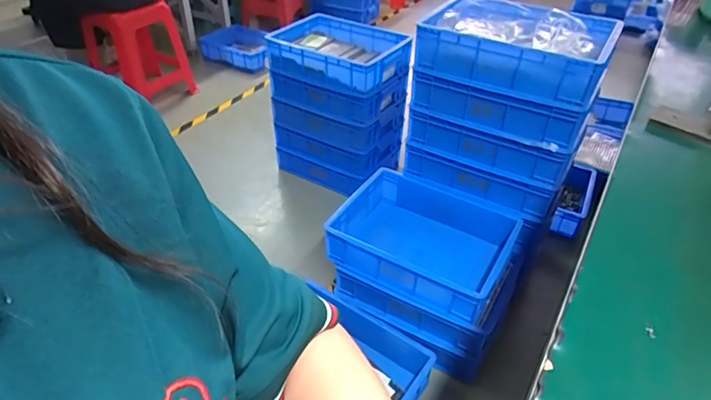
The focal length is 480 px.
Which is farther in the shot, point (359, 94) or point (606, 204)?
point (359, 94)

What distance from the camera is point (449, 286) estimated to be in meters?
1.012

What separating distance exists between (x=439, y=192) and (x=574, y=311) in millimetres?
871

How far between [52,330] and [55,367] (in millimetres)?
13

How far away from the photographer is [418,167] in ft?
4.233

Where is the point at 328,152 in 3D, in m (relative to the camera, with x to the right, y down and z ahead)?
(-0.094, -0.164, 1.665)

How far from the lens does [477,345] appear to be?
1064 millimetres

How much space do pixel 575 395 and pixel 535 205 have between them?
854mm

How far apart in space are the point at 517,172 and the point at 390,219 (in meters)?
0.366

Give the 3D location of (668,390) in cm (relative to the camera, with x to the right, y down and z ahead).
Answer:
(24.6, 14.9, 37.6)

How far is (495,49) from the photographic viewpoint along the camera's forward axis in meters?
1.025

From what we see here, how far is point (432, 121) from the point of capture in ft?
3.915

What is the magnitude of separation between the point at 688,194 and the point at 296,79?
3.975 feet

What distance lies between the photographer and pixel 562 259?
143.8 cm

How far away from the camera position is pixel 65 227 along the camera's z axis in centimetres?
18.0

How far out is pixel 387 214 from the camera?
134.7 centimetres

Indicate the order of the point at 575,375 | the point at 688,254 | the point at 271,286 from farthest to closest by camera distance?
the point at 688,254 > the point at 575,375 > the point at 271,286

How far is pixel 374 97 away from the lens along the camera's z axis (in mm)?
1493

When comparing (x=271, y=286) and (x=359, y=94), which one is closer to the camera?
(x=271, y=286)

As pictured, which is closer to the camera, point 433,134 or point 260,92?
point 433,134

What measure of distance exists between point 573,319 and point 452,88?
79.8 centimetres

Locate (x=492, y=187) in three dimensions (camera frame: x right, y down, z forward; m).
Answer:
(0.344, -0.032, 1.202)

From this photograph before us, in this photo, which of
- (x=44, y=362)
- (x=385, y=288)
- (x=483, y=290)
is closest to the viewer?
(x=44, y=362)
